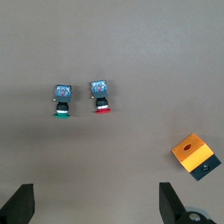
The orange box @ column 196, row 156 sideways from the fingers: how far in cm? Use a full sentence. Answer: The lateral move that lines the hand up with the orange box @ column 196, row 156 is 21 cm right.
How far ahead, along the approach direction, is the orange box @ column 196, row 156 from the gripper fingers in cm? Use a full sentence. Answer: Along the tool axis, the orange box @ column 196, row 156 sits beyond the tool tip by 31 cm.
